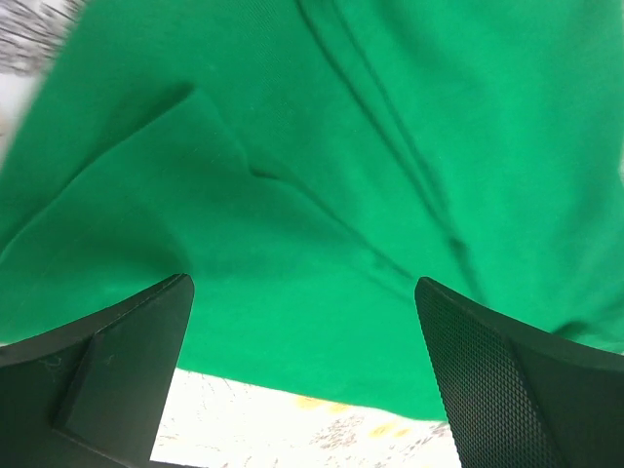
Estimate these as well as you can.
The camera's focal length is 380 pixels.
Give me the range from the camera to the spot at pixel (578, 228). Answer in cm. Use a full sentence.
The spot at pixel (578, 228) sits 24.0 cm from the camera.
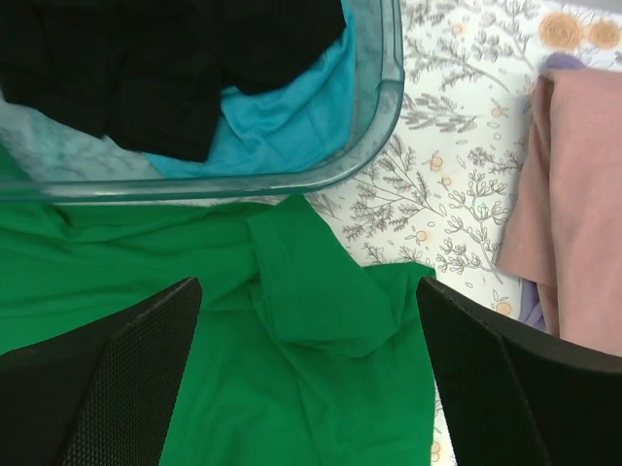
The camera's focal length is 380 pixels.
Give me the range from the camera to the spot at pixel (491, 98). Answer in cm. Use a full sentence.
The spot at pixel (491, 98) sits 35.1 cm from the camera.
